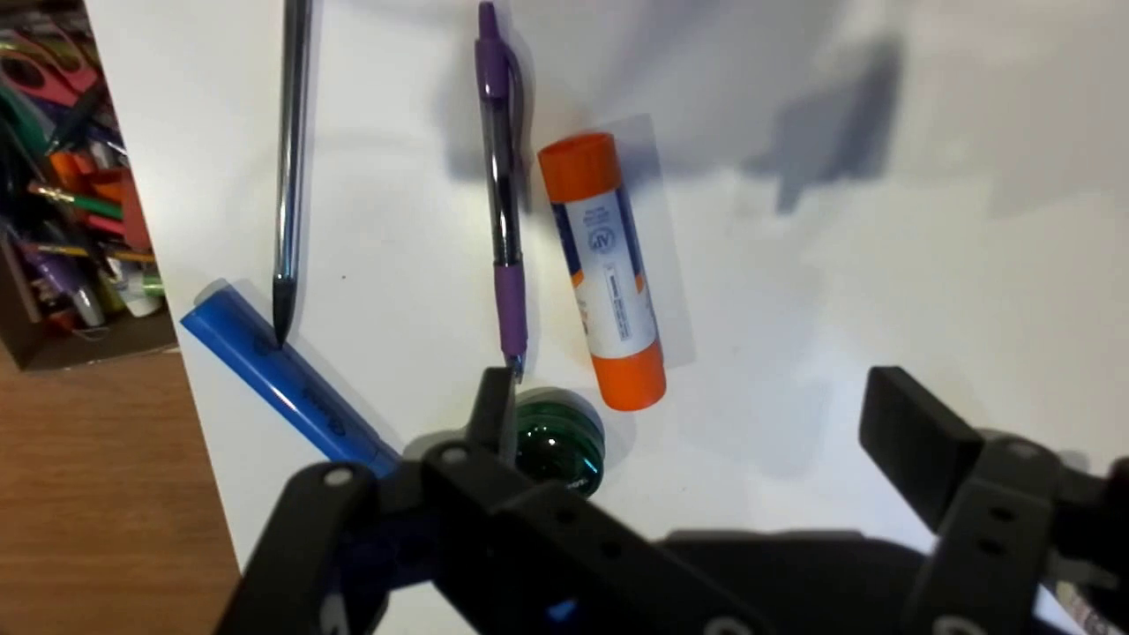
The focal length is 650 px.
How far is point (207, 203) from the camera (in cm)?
25.3
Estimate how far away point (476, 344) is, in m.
0.280
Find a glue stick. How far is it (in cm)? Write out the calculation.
Position in the image: (610, 272)
Edge pixels: (570, 281), (642, 264)
Size in pixels = sqrt((642 - 570)^2 + (281 - 264)^2) = 74 px
Physical size ≈ 2.7 cm
Depth = focal length * physical size / size in pixels = 650 * 2.7 / 74 = 23.7 cm
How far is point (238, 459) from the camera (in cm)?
30.3
